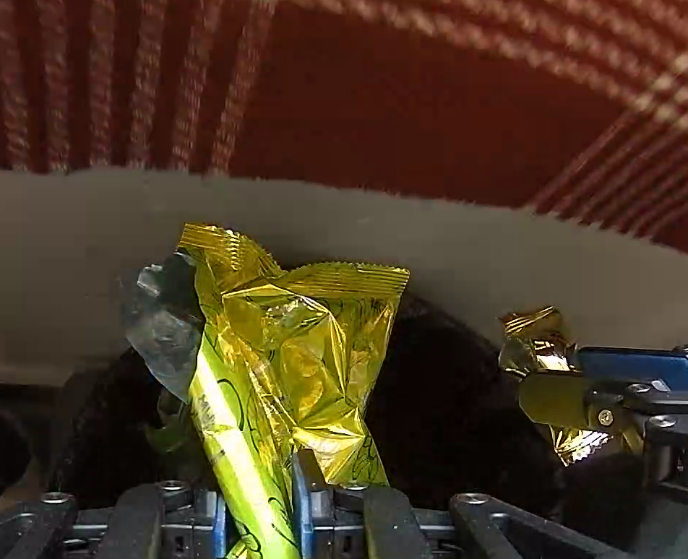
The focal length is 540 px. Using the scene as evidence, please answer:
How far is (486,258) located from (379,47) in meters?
0.227

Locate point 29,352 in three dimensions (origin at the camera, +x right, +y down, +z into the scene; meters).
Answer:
(-0.290, 0.064, 0.437)

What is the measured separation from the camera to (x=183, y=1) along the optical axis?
11.3cm

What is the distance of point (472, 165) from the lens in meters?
0.185

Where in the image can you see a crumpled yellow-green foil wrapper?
(306, 367)

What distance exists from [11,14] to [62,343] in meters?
0.380

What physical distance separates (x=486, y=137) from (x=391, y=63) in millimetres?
47

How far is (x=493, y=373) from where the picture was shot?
34.3 centimetres

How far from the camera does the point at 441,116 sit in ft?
0.530

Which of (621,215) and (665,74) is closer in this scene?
(665,74)

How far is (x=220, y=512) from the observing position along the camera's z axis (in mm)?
101

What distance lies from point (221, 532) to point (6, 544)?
0.143 ft

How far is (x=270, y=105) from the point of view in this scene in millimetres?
150

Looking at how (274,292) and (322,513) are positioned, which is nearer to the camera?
(322,513)

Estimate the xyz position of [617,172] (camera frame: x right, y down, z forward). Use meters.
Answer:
(0.110, -0.044, 0.193)

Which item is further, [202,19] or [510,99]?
[510,99]

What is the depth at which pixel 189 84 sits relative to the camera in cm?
13.8

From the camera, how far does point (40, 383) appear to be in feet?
1.706
